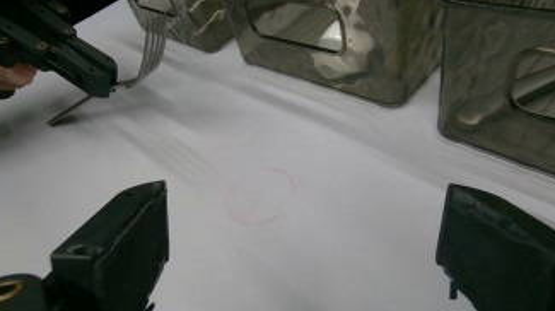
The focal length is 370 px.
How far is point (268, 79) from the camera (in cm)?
28.7
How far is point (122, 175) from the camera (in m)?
0.26
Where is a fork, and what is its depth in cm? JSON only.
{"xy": [147, 50], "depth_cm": 37.9}
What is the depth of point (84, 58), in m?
0.27
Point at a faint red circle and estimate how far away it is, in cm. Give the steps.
Location: (263, 195)
Edges: (227, 198), (291, 198)
Size in the image = 291 - 227 = 64 px
Real size ≈ 3.7 cm
Distance = focal length · real size / size in the image = 370 · 3.7 / 64 = 21.4 cm
